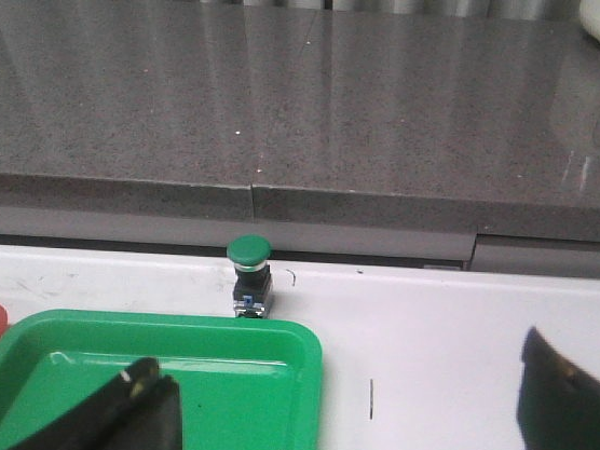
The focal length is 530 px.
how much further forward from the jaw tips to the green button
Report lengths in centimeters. 33.4 centimeters
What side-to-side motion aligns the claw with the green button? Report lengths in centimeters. left by 8.1 centimeters
